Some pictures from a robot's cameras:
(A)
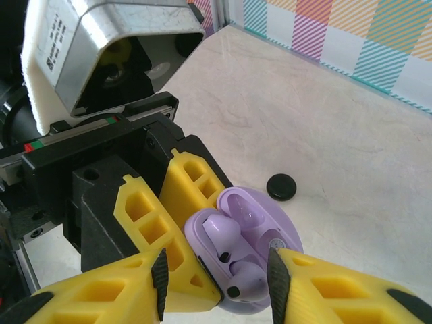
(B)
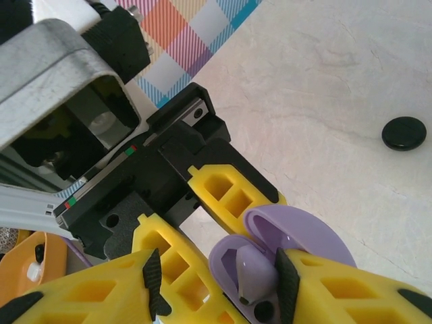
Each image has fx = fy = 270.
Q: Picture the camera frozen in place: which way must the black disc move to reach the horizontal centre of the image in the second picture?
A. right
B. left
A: B.
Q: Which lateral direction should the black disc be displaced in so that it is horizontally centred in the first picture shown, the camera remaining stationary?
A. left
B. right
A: A.
